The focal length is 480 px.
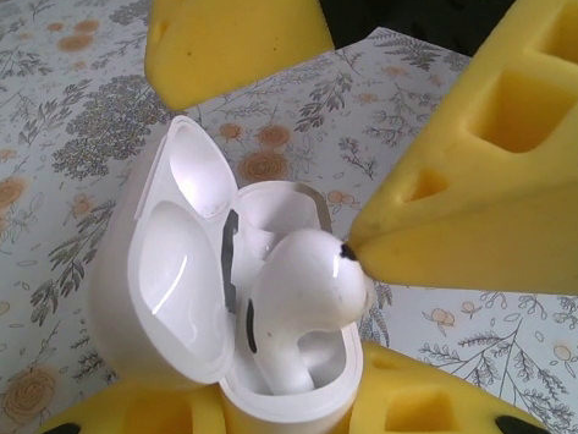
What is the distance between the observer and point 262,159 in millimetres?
391

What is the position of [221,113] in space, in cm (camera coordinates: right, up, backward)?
(-6.2, 9.6, -43.4)

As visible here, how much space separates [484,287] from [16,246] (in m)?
0.337

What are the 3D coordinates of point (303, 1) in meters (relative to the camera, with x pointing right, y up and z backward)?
(0.004, 0.064, -0.138)

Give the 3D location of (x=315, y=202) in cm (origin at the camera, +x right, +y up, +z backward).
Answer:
(0.6, 0.3, -10.4)

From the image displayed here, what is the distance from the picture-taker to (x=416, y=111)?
43.6cm

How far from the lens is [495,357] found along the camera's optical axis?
0.277 metres

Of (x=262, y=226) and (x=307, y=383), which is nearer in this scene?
(x=307, y=383)

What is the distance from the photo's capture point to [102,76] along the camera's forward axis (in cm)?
47.7

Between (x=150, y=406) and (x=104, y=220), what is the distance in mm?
299

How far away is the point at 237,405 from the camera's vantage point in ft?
0.209

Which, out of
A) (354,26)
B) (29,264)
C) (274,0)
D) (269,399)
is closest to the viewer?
(269,399)

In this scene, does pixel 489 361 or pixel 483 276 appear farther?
pixel 489 361

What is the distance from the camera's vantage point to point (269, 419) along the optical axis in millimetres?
62

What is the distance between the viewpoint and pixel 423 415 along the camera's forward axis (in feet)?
0.236

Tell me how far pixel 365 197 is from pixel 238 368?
302mm

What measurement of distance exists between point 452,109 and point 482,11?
7.3 cm

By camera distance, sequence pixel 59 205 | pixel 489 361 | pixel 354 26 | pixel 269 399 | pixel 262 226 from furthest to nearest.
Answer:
pixel 59 205
pixel 489 361
pixel 354 26
pixel 262 226
pixel 269 399

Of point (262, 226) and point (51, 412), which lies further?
point (51, 412)

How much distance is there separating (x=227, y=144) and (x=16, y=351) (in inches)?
8.56

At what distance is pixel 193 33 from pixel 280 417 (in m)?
0.097

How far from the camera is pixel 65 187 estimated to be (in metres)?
0.367

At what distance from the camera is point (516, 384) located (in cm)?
26.6
